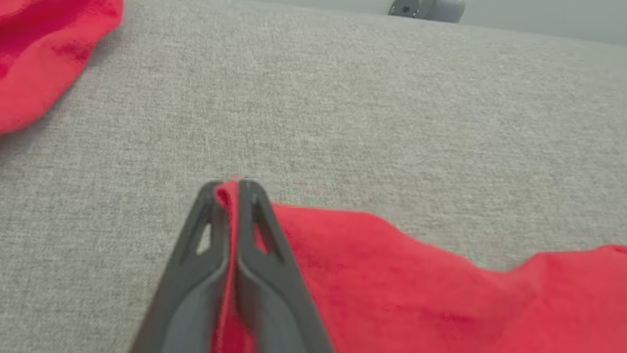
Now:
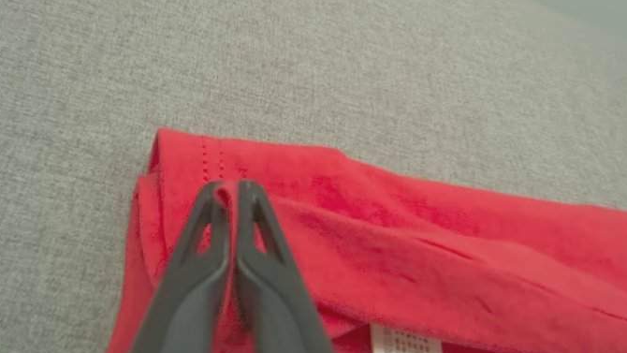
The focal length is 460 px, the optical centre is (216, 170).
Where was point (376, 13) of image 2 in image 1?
[429, 193]
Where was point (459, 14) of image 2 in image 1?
[537, 142]
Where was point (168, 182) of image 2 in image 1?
out of view
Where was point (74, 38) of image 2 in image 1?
out of view
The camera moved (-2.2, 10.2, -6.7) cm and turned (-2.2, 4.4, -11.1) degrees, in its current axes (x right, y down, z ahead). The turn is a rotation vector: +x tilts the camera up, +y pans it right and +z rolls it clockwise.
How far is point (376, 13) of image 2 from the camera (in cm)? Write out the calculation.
Same point in image 1: (429, 193)
Lens distortion: small
Without the rotation = (429, 193) rotated by (2.2, -4.4, 11.1) degrees = (381, 211)
Parallax in y = 211 − 13 = 198 px
Pixels from centre = 211 − 170 = 41 px
Depth = (focal length × move down − pixels from centre × move ahead) ÷ parallax = (460 × 10.2 − 41 × (-6.7)) ÷ 198 = (4692 − (-274.7)) ÷ 198 = 4966.7 ÷ 198 = 25.1 cm
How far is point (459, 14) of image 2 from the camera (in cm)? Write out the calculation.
Same point in image 1: (537, 142)
Lens distortion: small
Without the rotation = (537, 142) rotated by (2.2, -4.4, 11.1) degrees = (488, 182)
Parallax in y = 182 − 14 = 168 px
Pixels from centre = 182 − 170 = 12 px
Depth = (focal length × move down − pixels from centre × move ahead) ÷ parallax = (460 × 10.2 − 12 × (-6.7)) ÷ 168 = (4692 − (-80.4)) ÷ 168 = 4772.4 ÷ 168 = 28.4 cm
